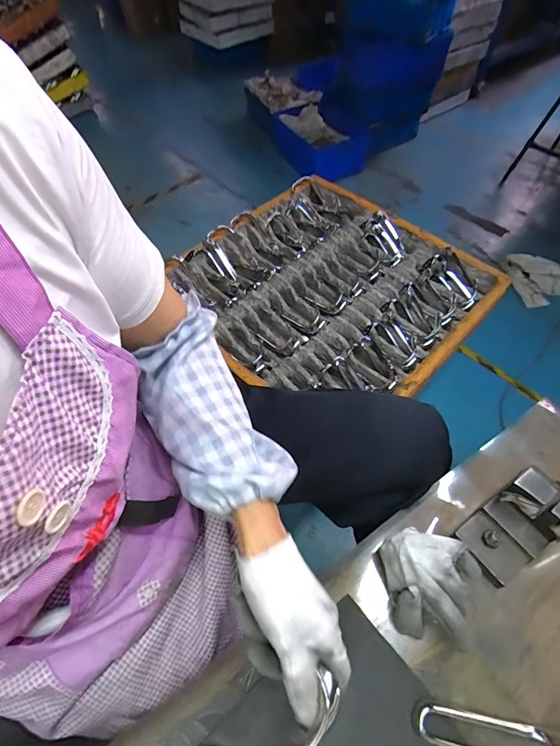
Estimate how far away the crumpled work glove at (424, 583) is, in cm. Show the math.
Edge pixels: (414, 528), (414, 638)
Real size ≈ 10.6 cm
Apparent size = 638 − 528 = 110 px
Focal length ≈ 380 px
Distance from the camera = focal length × real size / apparent size = 380 × 10.6 / 110 = 36.6 cm
